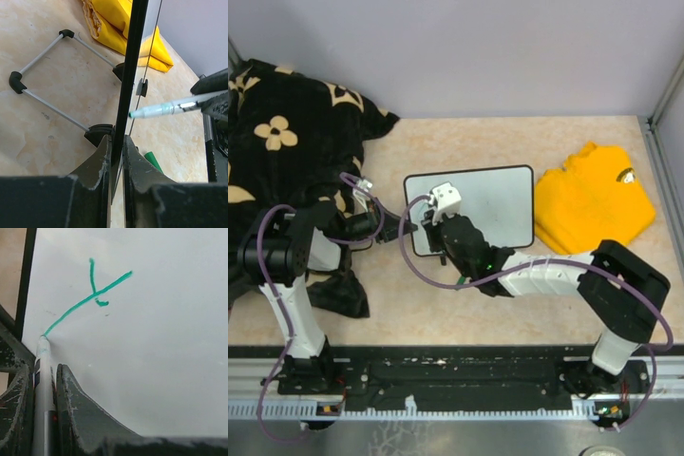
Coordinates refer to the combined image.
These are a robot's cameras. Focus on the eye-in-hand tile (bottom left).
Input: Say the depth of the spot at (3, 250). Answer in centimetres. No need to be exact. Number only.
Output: 35
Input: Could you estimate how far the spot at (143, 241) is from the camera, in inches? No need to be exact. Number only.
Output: 6
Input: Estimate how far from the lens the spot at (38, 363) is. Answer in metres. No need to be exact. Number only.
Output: 0.14
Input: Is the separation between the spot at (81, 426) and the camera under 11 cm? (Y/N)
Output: Y
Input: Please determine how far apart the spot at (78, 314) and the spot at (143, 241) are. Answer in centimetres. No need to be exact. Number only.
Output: 6
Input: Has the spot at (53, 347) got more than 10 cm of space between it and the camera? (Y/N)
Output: Y
